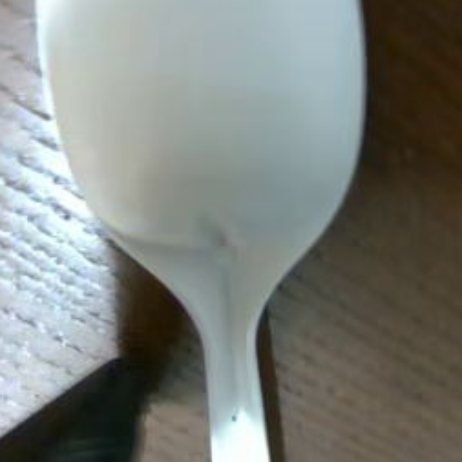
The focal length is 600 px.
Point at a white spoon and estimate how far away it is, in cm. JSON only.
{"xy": [201, 13], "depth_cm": 6.5}
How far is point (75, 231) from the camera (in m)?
0.084
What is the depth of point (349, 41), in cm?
6.6
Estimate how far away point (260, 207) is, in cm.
7.6
